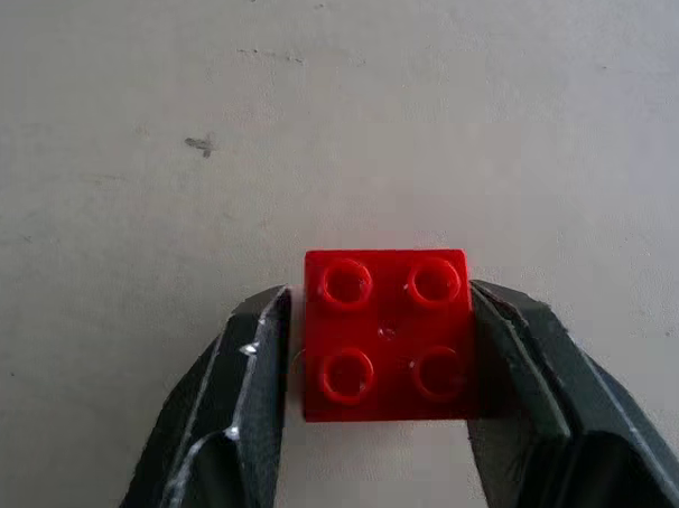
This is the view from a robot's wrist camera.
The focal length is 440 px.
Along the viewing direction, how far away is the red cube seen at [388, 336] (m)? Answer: Approx. 0.084 m.
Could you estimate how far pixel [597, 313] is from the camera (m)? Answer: Approx. 0.123 m.
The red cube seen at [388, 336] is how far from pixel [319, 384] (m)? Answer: Approx. 0.016 m.
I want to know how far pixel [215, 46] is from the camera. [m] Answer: Approx. 0.134 m.
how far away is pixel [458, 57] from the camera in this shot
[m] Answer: Approx. 0.143 m.
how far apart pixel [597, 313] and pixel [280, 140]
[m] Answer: Approx. 0.103 m.
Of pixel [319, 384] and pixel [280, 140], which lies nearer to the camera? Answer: Pixel [319, 384].
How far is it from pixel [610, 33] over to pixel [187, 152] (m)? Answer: Approx. 0.146 m.
